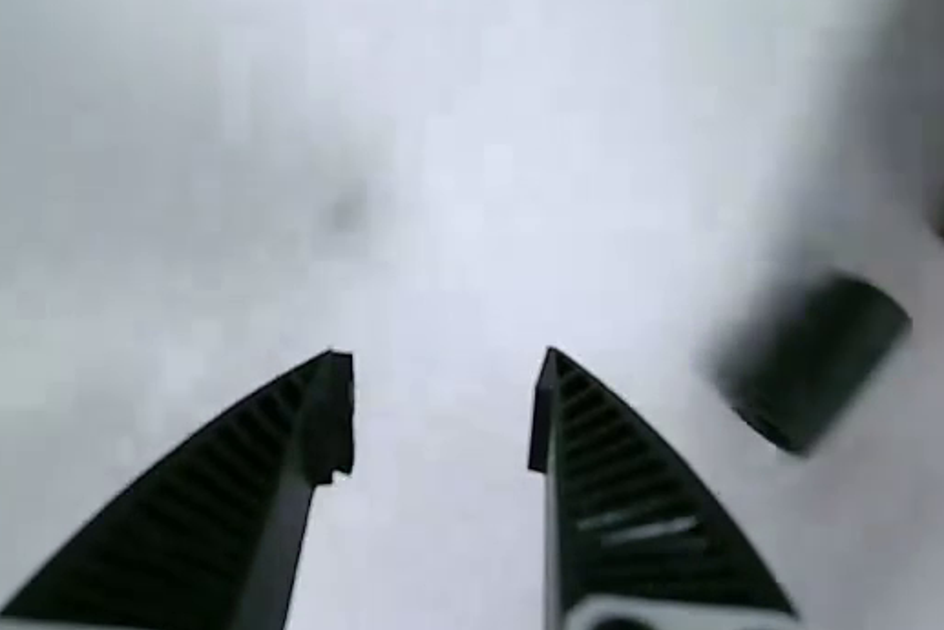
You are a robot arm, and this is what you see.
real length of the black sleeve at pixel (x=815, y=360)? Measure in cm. 3.9 centimeters.
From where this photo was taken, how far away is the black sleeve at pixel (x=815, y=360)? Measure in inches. 6.9 inches.
